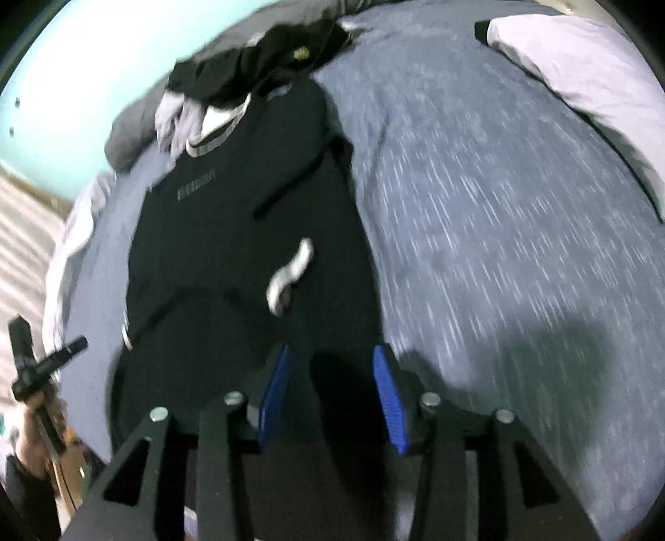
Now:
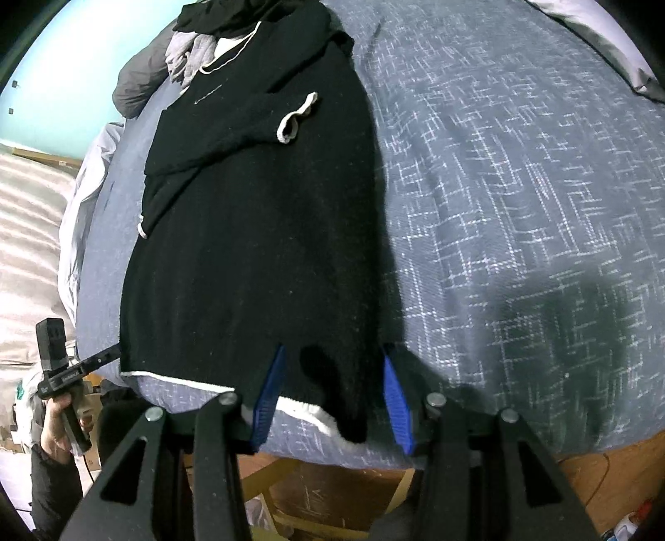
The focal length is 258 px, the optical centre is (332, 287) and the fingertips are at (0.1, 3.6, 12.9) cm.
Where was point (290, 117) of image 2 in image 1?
[283, 284]
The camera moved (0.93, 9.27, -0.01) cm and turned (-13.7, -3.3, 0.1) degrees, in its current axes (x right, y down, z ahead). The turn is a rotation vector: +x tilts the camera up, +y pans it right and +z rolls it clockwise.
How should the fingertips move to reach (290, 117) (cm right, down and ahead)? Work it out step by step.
In image 1: (283, 284)
Lens distortion: too large to triangulate
Depth by eye ≈ 17.8 cm
Right of the camera ≈ -3.4 cm
Down from the camera ≈ -14.1 cm
Offset = (right, down, depth) - fingertips = (-3.4, -14.1, 17.8) - (0.1, 3.6, 12.9) = (-3.5, -17.7, 4.9) cm
Would the fingertips close on that exact spot? no
